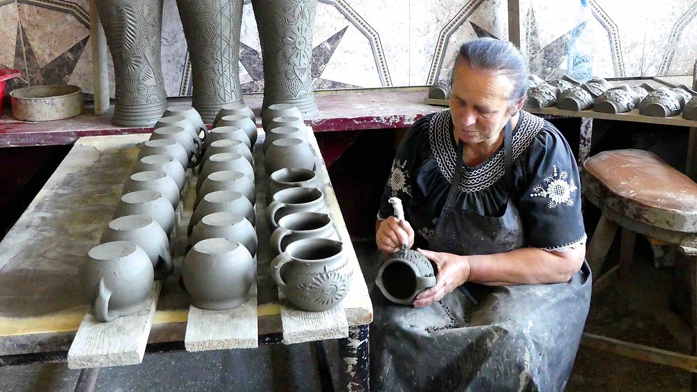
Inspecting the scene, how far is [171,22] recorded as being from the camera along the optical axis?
3186mm

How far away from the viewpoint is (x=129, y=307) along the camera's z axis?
3.95 ft

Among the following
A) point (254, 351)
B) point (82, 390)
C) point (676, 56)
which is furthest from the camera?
point (676, 56)

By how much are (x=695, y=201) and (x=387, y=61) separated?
184cm

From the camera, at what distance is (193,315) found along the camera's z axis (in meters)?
1.22

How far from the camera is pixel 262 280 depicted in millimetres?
1377

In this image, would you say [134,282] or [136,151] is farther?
[136,151]

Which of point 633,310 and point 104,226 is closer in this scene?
point 104,226

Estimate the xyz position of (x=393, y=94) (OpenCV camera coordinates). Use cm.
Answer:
(25, -57, 338)

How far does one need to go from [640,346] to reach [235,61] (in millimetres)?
2093

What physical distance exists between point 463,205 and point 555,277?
333 mm

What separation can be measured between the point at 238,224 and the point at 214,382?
1.27 m

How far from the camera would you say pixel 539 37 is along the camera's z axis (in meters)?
3.38

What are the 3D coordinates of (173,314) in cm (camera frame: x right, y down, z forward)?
(-36, 25, 125)

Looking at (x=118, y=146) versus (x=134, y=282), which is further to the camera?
(x=118, y=146)

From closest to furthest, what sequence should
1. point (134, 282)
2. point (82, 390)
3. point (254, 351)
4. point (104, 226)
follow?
point (134, 282)
point (104, 226)
point (82, 390)
point (254, 351)

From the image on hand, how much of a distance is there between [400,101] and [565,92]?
831 millimetres

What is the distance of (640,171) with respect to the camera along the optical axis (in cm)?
238

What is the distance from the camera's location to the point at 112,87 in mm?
3260

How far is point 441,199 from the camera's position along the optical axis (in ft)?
6.00

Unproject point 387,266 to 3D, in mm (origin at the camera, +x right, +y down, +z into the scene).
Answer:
(108, 196, 1686)

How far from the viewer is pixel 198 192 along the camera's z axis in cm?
165

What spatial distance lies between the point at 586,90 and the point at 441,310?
1642mm
